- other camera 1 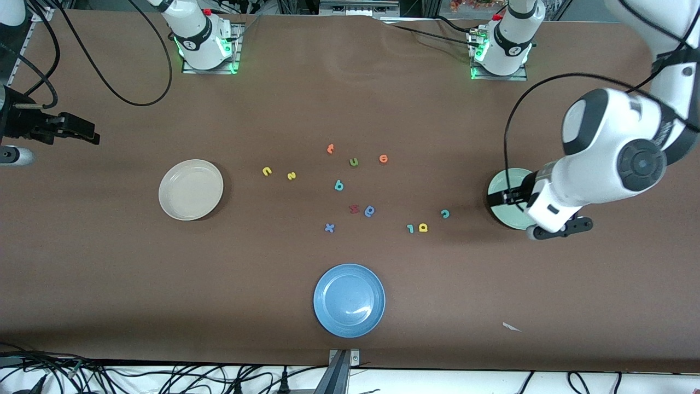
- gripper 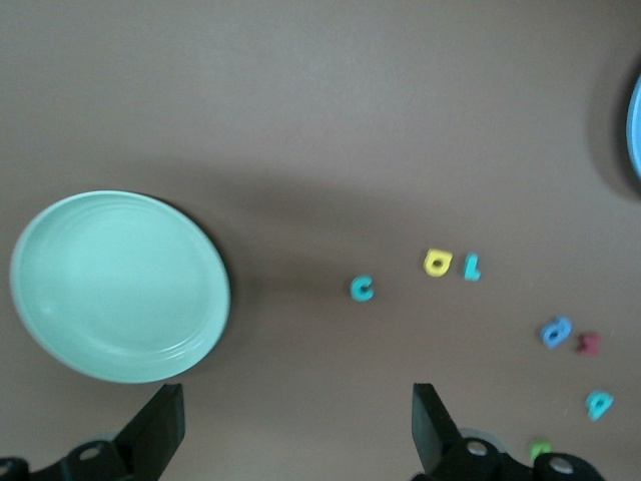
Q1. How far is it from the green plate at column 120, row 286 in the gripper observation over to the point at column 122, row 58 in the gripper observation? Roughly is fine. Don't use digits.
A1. Twenty-one centimetres.

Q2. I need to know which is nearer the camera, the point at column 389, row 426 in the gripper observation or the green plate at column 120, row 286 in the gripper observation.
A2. The green plate at column 120, row 286 in the gripper observation.

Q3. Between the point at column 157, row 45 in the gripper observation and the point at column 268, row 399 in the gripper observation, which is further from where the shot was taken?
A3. The point at column 268, row 399 in the gripper observation.

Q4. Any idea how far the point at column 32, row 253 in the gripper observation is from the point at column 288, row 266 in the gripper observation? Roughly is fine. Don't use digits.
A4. Twenty-four centimetres.

